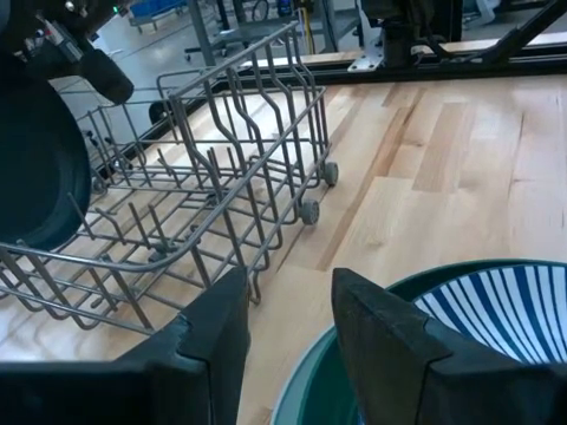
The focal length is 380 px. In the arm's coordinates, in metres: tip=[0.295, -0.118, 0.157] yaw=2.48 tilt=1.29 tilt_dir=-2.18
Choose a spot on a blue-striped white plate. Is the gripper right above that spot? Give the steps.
Blue-striped white plate: at (542, 312)
Where the gripper would land: below the image
Error right in the image ≈ 0.139 m
Error up in the image ≈ 0.070 m
Image right, in the arm's axes = (cos(yaw), sin(yaw)) = (cos(2.48), sin(2.48)) = (-0.789, 0.614)
Image up, in the arm's axes = (-sin(yaw), cos(yaw)) = (-0.614, -0.789)
Move = error right × image right + error up × image up = 0.139 × (-0.789, 0.614) + 0.070 × (-0.614, -0.789) = (-0.153, 0.030) m
Target = tip + move = (0.295, -0.118) + (-0.153, 0.030) = (0.142, -0.088) m
Length of the move = √((-0.153)² + 0.030²) = 0.156 m
Lined up (within 0.02 m)? 0.156 ≥ 0.02, so no
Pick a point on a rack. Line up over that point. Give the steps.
Rack: at (199, 190)
Where the gripper would land: below the image
Error right in the image ≈ -0.106 m
Error up in the image ≈ 0.309 m
Image right, in the arm's axes = (cos(yaw), sin(yaw)) = (cos(2.48), sin(2.48)) = (-0.789, 0.614)
Image up, in the arm's axes = (-sin(yaw), cos(yaw)) = (-0.614, -0.789)
Move = error right × image right + error up × image up = -0.106 × (-0.789, 0.614) + 0.309 × (-0.614, -0.789) = (-0.106, -0.309) m
Target = tip + move = (0.295, -0.118) + (-0.106, -0.309) = (0.189, -0.427) m
Length of the move = √((-0.106)² + (-0.309)²) = 0.327 m
Already lined up (within 0.02 m)? 0.327 ≥ 0.02, so no
